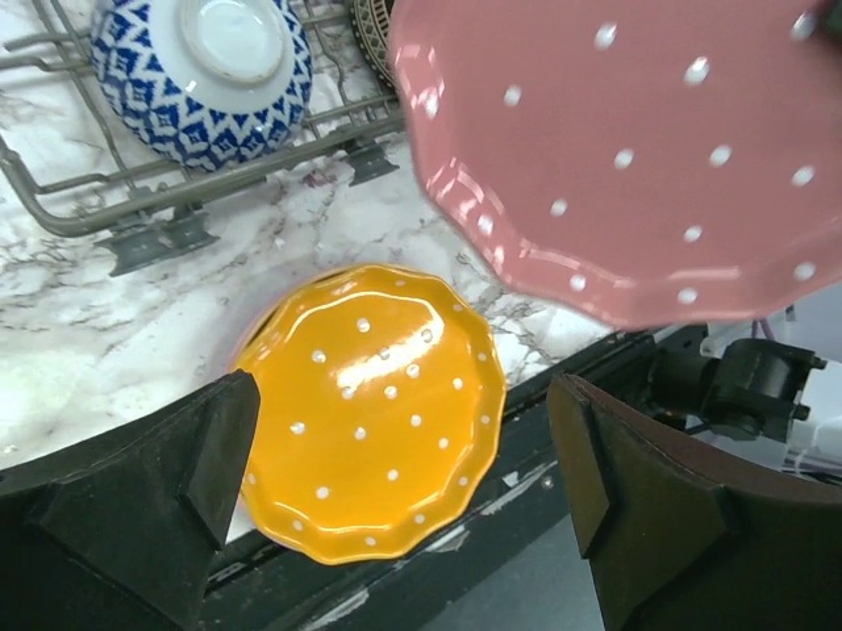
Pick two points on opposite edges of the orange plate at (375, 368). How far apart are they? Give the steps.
Real size: about 19.4 cm
Edge pixels: (367, 266), (379, 557)
Size in pixels = sqrt((379 - 367)^2 + (557 - 266)^2) = 291 px
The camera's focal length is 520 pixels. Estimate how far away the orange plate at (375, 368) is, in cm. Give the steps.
Depth = focal length * real size / size in pixels = 520 * 19.4 / 291 = 34.7 cm
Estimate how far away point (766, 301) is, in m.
0.19
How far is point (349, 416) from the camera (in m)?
0.34
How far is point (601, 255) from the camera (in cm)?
20.7
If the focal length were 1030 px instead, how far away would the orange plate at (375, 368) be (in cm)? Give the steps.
Depth = focal length * real size / size in pixels = 1030 * 19.4 / 291 = 68.7 cm
